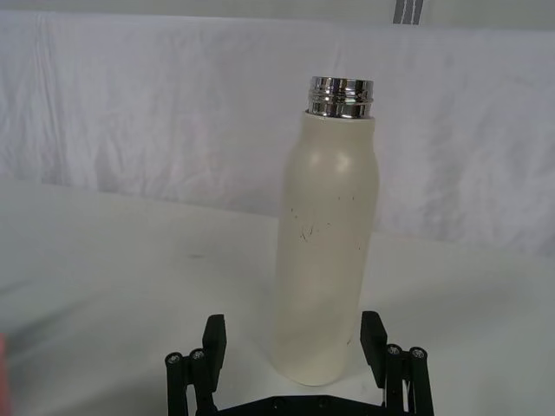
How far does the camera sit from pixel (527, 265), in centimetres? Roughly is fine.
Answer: Approximately 48 centimetres.
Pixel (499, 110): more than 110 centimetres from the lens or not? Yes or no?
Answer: no
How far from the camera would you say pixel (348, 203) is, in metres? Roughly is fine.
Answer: Looks like 0.21 metres.
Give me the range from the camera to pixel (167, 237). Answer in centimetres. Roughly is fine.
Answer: 49 centimetres from the camera.
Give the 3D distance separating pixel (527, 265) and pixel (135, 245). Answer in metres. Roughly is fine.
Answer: They're about 0.55 metres apart.
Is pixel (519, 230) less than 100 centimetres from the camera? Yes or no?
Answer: yes
